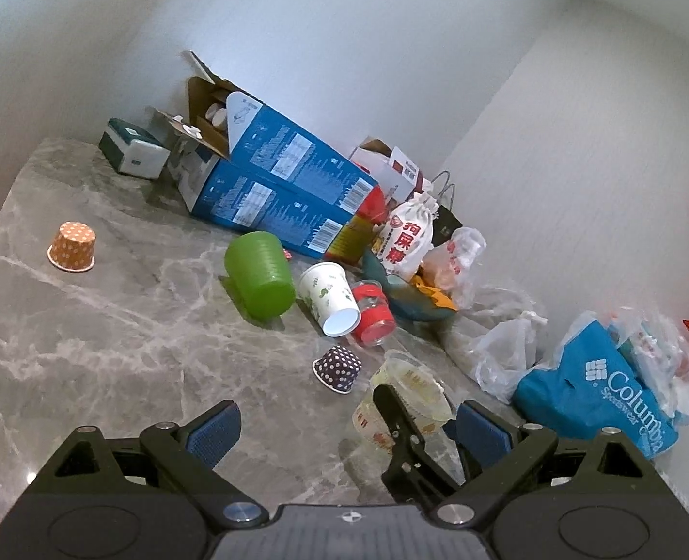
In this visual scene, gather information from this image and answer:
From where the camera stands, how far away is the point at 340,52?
0.756m

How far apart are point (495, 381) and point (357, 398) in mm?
414

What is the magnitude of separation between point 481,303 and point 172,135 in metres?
0.758

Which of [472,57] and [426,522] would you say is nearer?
[426,522]

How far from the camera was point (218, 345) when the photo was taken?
30.1 cm

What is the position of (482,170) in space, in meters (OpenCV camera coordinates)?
(0.476, -0.390, 1.161)

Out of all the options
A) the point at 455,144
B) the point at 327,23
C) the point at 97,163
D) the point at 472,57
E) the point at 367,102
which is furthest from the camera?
the point at 455,144

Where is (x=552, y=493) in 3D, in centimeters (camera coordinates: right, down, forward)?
(4.2, 4.1, 5.4)

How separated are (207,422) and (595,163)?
4.092 ft

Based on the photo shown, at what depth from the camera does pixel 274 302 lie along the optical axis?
0.383 m

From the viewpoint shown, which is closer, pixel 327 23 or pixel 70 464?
pixel 70 464

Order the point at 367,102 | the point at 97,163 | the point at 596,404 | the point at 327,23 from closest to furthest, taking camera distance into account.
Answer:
the point at 97,163, the point at 596,404, the point at 327,23, the point at 367,102

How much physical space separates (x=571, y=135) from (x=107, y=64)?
1.292 m

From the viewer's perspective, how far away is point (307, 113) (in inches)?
32.37

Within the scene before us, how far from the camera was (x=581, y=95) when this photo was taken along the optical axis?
0.958m

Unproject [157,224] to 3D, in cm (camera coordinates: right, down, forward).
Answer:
(-24.6, -7.9, 43.0)

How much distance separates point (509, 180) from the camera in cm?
109.5

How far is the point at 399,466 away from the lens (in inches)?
7.67

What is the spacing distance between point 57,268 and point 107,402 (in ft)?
0.480

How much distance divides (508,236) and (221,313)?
3.219 ft

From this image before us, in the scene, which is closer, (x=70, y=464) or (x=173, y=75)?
(x=70, y=464)

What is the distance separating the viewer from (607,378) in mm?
586

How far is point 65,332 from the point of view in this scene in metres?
0.196
